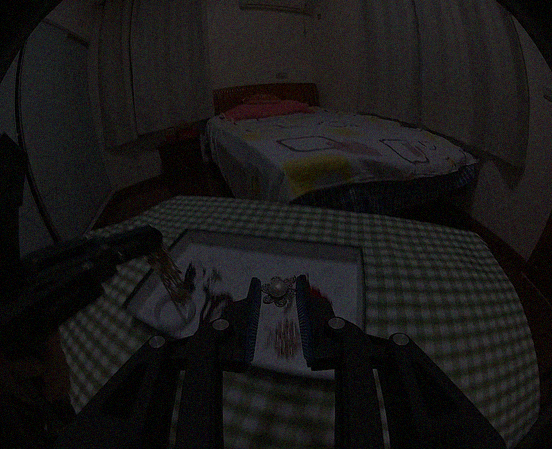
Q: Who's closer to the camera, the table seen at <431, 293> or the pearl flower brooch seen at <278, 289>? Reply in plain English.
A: Between the table seen at <431, 293> and the pearl flower brooch seen at <278, 289>, the one that comes first in depth is the pearl flower brooch.
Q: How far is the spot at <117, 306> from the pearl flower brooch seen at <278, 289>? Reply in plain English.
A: The pearl flower brooch seen at <278, 289> lies at a distance from the spot at <117, 306> of about 34.2 cm.
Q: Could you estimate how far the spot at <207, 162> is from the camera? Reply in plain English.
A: The range from the camera to the spot at <207, 162> is 235.4 cm.
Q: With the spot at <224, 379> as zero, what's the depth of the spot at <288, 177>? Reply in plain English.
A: The spot at <288, 177> is farther from the camera than the spot at <224, 379> by 34.4 cm.
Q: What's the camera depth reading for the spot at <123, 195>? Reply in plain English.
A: The camera sees the spot at <123, 195> at a depth of 205.1 cm.
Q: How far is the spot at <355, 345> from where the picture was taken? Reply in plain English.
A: The spot at <355, 345> lies at roughly 6.6 cm from the camera.
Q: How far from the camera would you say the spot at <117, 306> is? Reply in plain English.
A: Seen from the camera, the spot at <117, 306> lies at a depth of 27.8 cm.
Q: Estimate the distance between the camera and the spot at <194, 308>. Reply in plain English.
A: The image puts the spot at <194, 308> at a depth of 27.8 cm.
